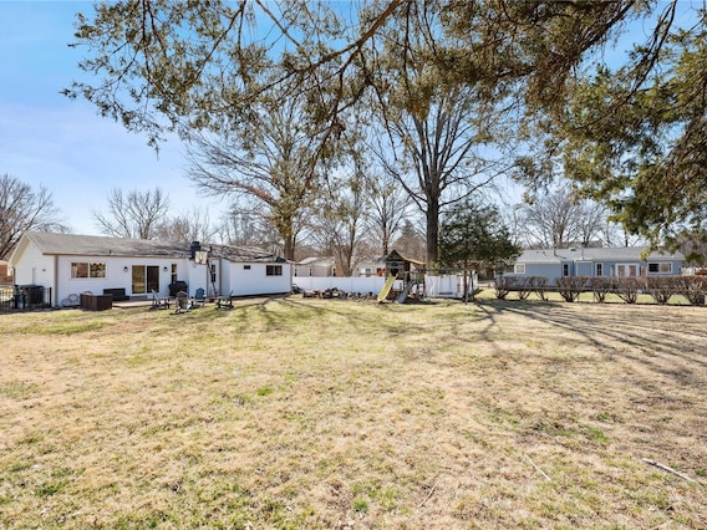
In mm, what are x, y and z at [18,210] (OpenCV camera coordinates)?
(-37391, -6013, 39077)

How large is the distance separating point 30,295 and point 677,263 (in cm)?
4482

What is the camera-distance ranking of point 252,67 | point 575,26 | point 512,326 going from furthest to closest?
1. point 512,326
2. point 252,67
3. point 575,26

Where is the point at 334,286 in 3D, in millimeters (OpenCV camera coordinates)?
(-1329, 1454, 24077)

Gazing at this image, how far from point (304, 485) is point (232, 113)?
550 cm

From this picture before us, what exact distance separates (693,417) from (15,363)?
10779mm

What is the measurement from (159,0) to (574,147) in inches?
272

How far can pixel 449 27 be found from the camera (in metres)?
5.11

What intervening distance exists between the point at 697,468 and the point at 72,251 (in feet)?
66.6

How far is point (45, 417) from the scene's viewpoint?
4.29 m

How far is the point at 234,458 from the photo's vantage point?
343 centimetres

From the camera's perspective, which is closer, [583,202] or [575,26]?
[575,26]

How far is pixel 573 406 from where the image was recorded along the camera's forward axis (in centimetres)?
495

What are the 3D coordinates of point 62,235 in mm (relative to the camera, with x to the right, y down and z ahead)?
(-14725, -1473, 17837)

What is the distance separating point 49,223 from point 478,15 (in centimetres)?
5194

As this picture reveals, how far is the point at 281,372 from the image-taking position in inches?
248

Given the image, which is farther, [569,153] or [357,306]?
[357,306]

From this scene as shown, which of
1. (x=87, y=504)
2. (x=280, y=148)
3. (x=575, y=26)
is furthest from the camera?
(x=280, y=148)

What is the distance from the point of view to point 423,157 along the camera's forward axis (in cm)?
2104

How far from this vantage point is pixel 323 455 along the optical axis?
3.49 m

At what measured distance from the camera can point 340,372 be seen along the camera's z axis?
633cm

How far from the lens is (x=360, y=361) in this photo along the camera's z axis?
7.16 m

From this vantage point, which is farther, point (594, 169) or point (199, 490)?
point (594, 169)
